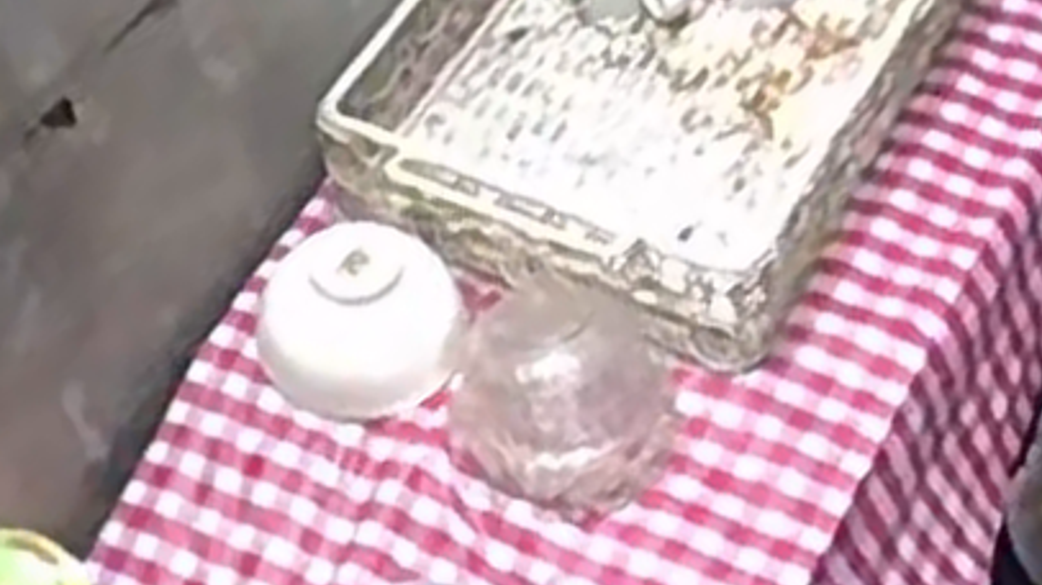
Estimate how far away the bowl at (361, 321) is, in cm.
94.2
